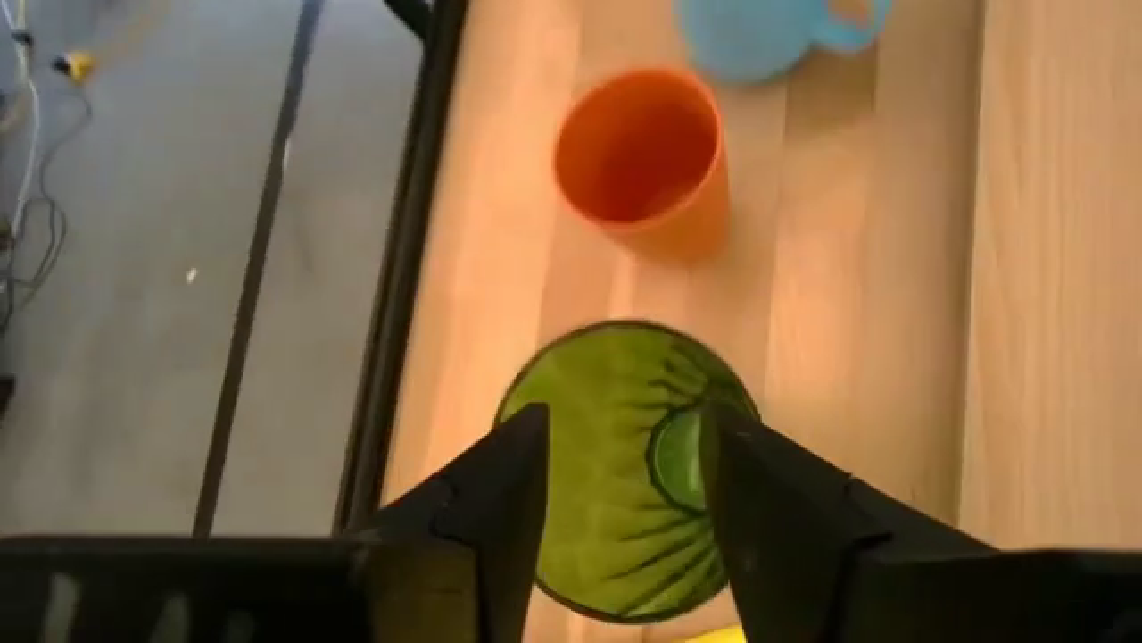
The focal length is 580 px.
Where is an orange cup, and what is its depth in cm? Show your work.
Position in the image: (639, 149)
Opposite edges: (555, 165), (725, 165)
Size in the image = 725 - 555 = 170 px
Physical size ≈ 7.9 cm
Depth = focal length * physical size / size in the image = 580 * 7.9 / 170 = 27.0 cm
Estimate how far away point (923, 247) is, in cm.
29.3
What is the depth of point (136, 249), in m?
1.690
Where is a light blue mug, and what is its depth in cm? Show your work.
Position in the image: (752, 36)
Opposite edges: (686, 41), (873, 41)
Size in the image = 873 - 686 = 187 px
Physical size ≈ 10.2 cm
Depth = focal length * physical size / size in the image = 580 * 10.2 / 187 = 31.6 cm
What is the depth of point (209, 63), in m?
1.730
